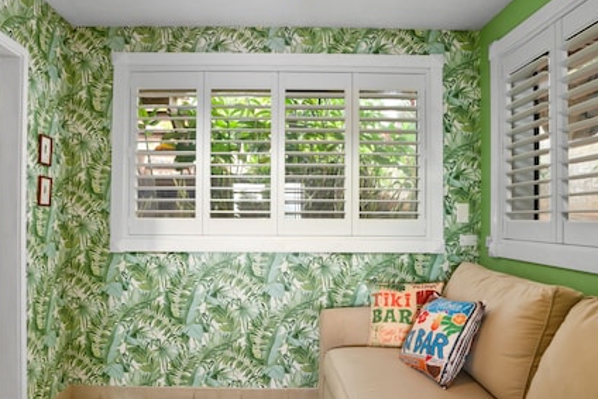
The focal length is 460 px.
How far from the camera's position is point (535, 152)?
8.69 feet

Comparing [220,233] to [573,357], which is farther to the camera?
[220,233]

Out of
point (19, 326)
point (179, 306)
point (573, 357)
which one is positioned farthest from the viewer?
point (179, 306)

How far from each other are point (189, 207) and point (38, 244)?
3.21 feet

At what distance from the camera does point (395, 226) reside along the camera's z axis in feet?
10.9

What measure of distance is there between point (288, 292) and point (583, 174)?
1.89m

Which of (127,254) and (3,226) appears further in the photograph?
(127,254)

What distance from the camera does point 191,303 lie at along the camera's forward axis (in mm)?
3212

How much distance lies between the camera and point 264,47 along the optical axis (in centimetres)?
333

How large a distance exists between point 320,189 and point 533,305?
164cm

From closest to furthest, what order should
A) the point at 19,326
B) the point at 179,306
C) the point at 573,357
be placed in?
the point at 573,357 → the point at 19,326 → the point at 179,306

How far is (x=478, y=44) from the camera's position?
3.43 meters

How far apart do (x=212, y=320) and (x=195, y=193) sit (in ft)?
2.96

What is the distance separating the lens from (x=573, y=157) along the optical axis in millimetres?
2379

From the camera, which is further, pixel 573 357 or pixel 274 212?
pixel 274 212

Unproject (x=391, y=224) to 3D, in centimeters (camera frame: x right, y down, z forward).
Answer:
(65, 18, 332)

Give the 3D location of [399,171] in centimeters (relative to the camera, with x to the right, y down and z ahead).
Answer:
(71, -20, 336)

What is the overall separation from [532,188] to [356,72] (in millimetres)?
1396

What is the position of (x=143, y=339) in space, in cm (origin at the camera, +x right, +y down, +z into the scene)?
(-110, 98, 319)

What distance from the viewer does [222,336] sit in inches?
126

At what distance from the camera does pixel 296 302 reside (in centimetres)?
325

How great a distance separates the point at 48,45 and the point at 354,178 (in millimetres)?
2202

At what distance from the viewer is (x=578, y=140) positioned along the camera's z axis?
232cm
